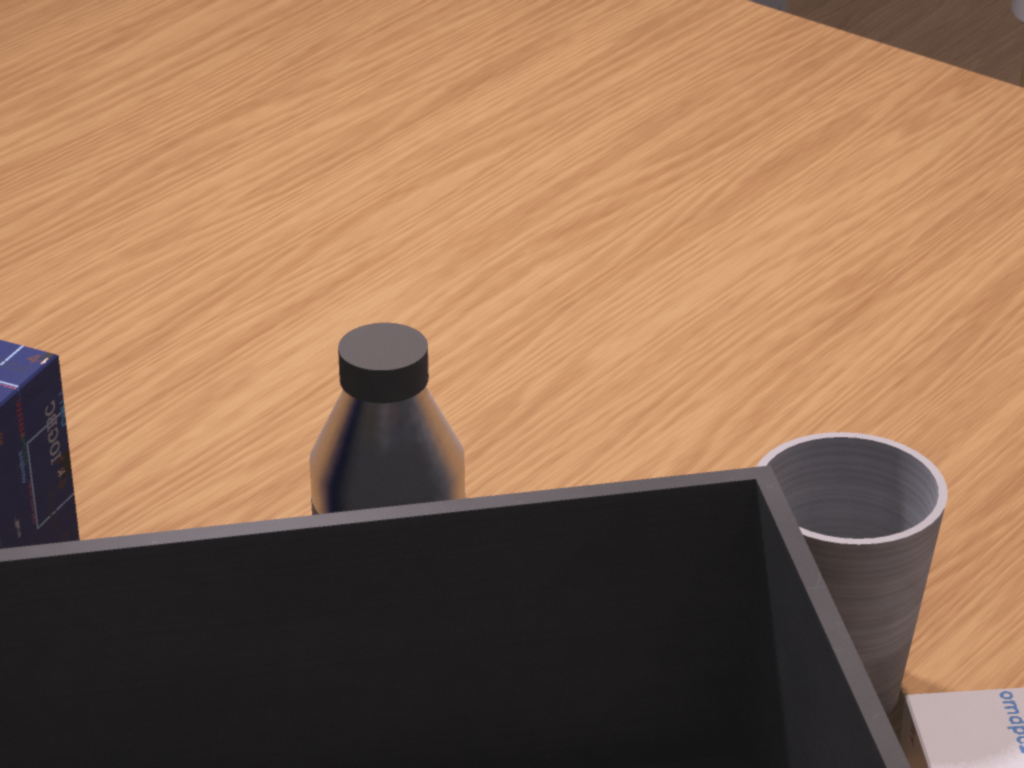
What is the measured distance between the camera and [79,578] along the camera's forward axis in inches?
33.21

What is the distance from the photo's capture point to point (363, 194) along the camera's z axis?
1.282 m

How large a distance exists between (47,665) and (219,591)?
6.1cm

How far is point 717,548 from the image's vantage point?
2.898 feet

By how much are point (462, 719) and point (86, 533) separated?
0.717ft

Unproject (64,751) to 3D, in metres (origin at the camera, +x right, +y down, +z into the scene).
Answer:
(-0.147, 0.121, 0.880)

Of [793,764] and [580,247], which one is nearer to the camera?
[793,764]

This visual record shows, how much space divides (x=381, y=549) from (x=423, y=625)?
0.035m

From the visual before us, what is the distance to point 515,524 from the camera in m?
0.863

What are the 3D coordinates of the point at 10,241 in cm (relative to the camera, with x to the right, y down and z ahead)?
(-23.4, -6.6, 124.6)

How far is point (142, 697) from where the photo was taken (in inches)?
34.39

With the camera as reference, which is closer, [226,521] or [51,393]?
[51,393]

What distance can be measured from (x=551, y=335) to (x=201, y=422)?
162mm

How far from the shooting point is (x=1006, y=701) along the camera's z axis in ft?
3.031

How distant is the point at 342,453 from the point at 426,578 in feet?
0.184

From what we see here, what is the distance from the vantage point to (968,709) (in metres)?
0.920

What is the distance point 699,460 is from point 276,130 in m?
0.352

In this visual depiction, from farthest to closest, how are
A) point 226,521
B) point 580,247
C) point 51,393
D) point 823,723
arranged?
point 580,247, point 226,521, point 51,393, point 823,723

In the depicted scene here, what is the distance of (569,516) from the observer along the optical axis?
86.5 centimetres

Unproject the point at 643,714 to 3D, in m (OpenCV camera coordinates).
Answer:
(0.045, 0.113, 0.916)

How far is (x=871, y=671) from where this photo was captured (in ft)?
3.063

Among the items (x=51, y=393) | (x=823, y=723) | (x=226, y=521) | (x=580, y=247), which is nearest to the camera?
(x=823, y=723)
